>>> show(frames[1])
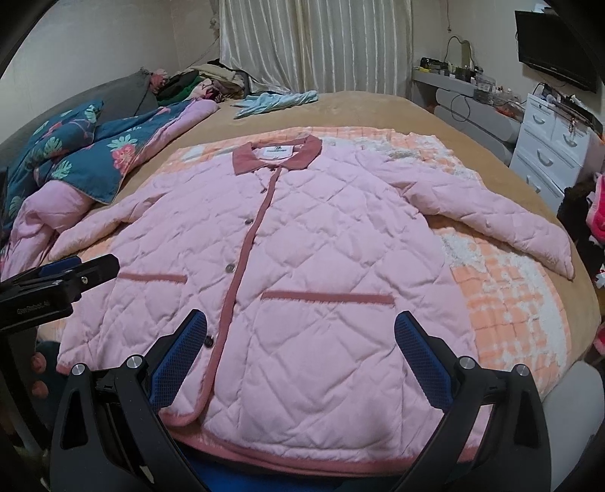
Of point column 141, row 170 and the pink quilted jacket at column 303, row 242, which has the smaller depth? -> the pink quilted jacket at column 303, row 242
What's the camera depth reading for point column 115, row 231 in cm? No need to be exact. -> around 44 cm
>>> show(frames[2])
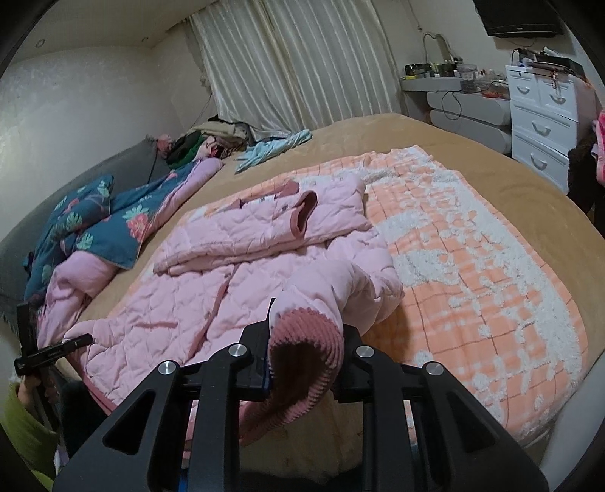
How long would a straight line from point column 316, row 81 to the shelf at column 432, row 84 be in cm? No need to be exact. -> around 136 cm
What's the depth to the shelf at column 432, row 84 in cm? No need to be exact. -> around 151 cm
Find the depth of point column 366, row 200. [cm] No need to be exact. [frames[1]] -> around 38 cm
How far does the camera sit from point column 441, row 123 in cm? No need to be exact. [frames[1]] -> around 85 cm
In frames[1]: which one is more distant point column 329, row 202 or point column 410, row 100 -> point column 410, row 100
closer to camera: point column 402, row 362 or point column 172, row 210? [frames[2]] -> point column 402, row 362
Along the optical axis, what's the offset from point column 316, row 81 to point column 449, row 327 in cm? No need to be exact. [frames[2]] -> around -202 cm
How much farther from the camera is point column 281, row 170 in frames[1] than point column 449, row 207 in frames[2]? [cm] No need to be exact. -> 12 cm
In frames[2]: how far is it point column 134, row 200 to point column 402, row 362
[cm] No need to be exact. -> around 141 cm
